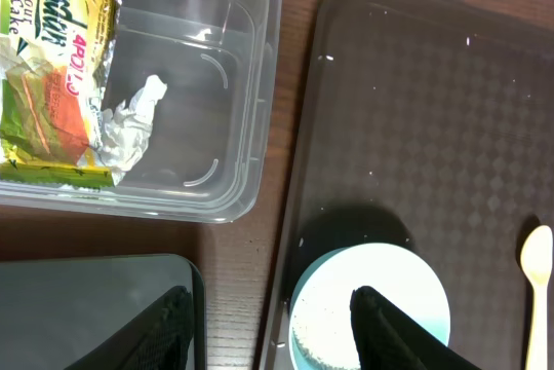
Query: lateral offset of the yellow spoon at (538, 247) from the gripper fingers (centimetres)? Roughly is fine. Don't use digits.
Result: Twenty-four centimetres right.
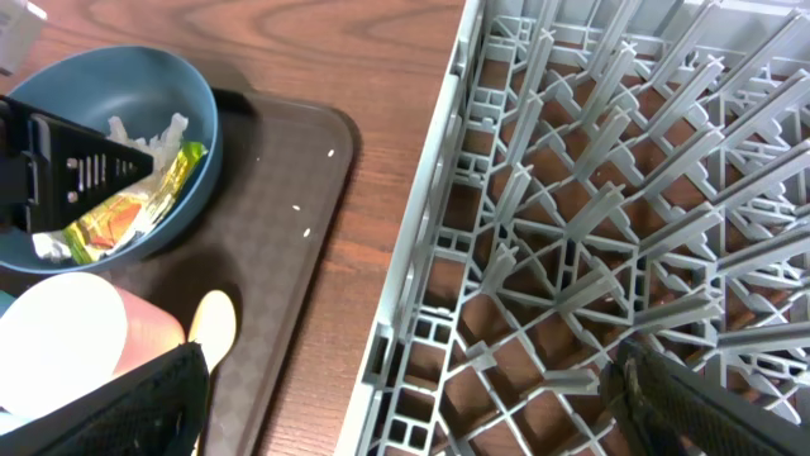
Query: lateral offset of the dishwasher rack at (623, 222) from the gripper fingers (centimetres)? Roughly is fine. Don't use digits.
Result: Sixteen centimetres right.
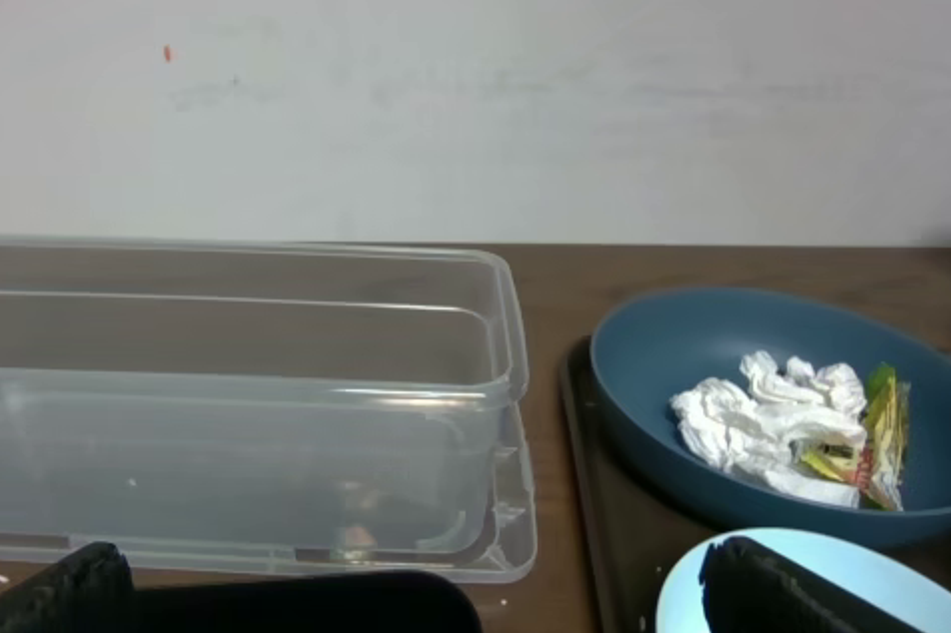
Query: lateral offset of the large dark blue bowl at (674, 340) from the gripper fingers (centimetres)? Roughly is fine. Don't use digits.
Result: Seventeen centimetres right.
